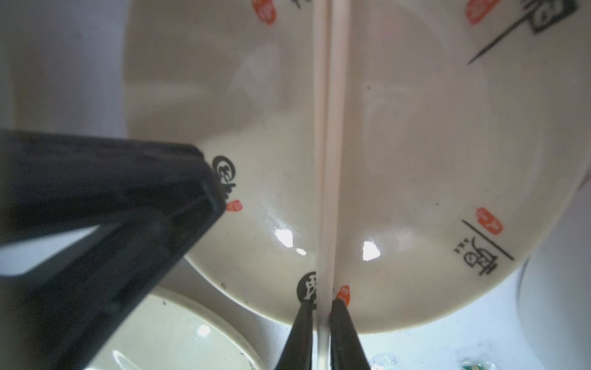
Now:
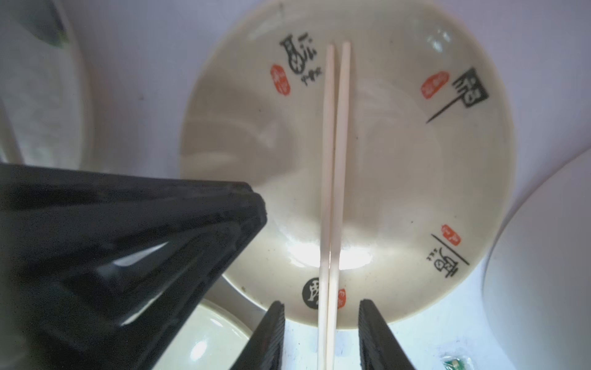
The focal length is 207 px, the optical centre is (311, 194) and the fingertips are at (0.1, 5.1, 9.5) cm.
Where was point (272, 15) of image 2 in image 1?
out of view
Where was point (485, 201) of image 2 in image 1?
[547, 175]
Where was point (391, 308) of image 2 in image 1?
[405, 311]
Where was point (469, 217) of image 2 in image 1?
[520, 197]
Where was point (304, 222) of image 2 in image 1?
[299, 204]
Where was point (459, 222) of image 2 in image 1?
[503, 204]
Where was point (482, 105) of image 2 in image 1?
[562, 26]
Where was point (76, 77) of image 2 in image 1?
out of view
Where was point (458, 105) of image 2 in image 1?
[521, 31]
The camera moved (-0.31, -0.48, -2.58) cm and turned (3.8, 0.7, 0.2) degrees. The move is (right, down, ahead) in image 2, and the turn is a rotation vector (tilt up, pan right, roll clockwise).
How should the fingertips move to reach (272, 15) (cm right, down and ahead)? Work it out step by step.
Same point in image 1: out of view, so can't triangulate
Depth ≈ 7.9 cm
Right of the camera ≈ -1.5 cm
Down from the camera ≈ -6.4 cm
Offset = (right, down, depth) − fingertips = (-1.5, -6.4, 7.9) − (0.1, 5.1, 9.5) = (-1.6, -11.5, -1.6) cm
If I closed now, would that point be between the fingertips? no
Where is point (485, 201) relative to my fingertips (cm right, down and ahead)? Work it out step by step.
Same point in image 1: (547, 175)
Lens distortion: small
With the camera's turn undone = (547, 175) rotated by (-3.8, -0.7, -0.2) degrees = (540, 188)
Disparity in x = 540 − 485 = 55 px
Pixels from centre = 540 − 311 = 229 px
Depth = (focal length × move right − pixels from centre × move ahead) / disparity = (207 × (-0.31) − 229 × (-2.58)) / 55 = (-64.17 − (-590.82)) / 55 = 526.65 / 55 = 9.6 cm
Right of the camera = (x − centre x) × depth / focal length = (485 − 311) × 9.6 / 207 = 8.1 cm
Down from the camera = (y − centre y) × depth / focal length = (201 − 194) × 9.6 / 207 = 0.3 cm
Offset = (right, down, depth) − fingertips = (8.1, 0.3, 9.6) − (0.1, 5.1, 9.5) = (8.0, -4.8, 0.1) cm
If I closed now, would that point be between the fingertips? no
